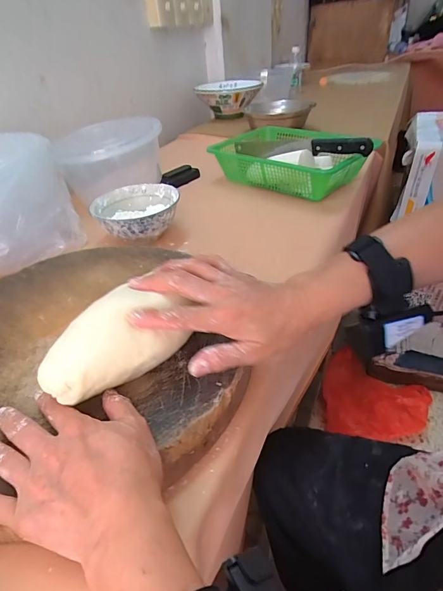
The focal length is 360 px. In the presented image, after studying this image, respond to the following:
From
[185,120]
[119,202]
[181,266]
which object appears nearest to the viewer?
[181,266]

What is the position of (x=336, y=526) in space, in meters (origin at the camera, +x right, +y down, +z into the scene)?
(0.140, 0.279, 0.438)

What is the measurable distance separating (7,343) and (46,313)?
5.2 centimetres

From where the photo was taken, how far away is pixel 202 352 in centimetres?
29.5

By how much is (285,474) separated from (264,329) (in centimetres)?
31.2

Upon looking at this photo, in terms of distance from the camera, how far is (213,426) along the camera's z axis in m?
0.299

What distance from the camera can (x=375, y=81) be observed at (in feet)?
5.579

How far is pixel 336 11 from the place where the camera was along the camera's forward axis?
1.982 metres

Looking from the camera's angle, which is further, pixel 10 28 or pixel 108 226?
pixel 10 28

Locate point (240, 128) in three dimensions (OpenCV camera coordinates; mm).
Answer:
(56, -505, 1094)

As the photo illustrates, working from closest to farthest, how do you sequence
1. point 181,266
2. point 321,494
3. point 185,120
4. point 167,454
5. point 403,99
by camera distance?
point 167,454 < point 181,266 < point 321,494 < point 185,120 < point 403,99

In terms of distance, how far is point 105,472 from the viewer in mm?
230

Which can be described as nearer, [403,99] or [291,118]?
[291,118]

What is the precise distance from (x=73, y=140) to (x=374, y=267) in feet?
2.026

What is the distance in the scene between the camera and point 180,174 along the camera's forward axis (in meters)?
0.824

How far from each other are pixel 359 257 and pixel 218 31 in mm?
1599

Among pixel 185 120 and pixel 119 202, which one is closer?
pixel 119 202

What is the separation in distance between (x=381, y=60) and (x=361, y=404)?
221.9cm

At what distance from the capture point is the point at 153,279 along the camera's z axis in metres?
0.313

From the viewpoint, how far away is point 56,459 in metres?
0.238

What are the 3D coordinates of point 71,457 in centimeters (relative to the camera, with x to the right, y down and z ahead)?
(-9.8, 10.6, 23.8)

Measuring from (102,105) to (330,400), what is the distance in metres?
1.292

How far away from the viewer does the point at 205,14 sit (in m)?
1.264
